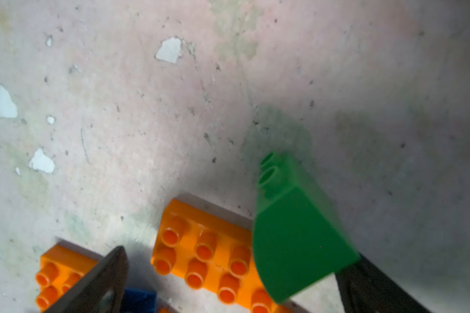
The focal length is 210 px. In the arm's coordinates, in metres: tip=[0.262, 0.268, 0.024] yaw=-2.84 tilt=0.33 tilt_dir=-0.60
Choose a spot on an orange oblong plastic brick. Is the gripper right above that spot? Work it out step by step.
Orange oblong plastic brick: at (203, 251)
Spot straight below the gripper: (225, 253)
Gap right in the image: about -0.010 m
Gap up in the image: about 0.000 m
Image right, in the arm's axes = (cos(yaw), sin(yaw)) = (cos(-2.84), sin(-2.84)) = (-0.955, -0.297)
Image up, in the arm's axes = (-sin(yaw), cos(yaw)) = (0.297, -0.955)
Move = gap right * image right + gap up * image up = -0.010 * (-0.955, -0.297) + 0.000 * (0.297, -0.955) = (0.010, 0.003) m
Goal = tip + move = (0.262, 0.268) + (0.010, 0.003) = (0.272, 0.271) m
Length of the move = sqrt(0.010^2 + 0.003^2) = 0.010 m
Lined up (within 0.02 m)? 0.010 < 0.02, so yes
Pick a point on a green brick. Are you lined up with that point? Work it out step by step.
Green brick: at (303, 248)
Spot straight below the gripper: (225, 253)
Gap right in the image: about 0.028 m
Gap up in the image: about 0.024 m
Image right, in the arm's axes = (cos(yaw), sin(yaw)) = (cos(-2.84), sin(-2.84)) = (-0.955, -0.297)
Image up, in the arm's axes = (-sin(yaw), cos(yaw)) = (0.297, -0.955)
Move = gap right * image right + gap up * image up = 0.028 * (-0.955, -0.297) + 0.024 * (0.297, -0.955) = (-0.020, -0.031) m
Goal = tip + move = (0.262, 0.268) + (-0.020, -0.031) = (0.242, 0.237) m
Length of the move = sqrt((-0.020)^2 + (-0.031)^2) = 0.037 m
Lined up (within 0.02 m)? 0.037 >= 0.02, so no
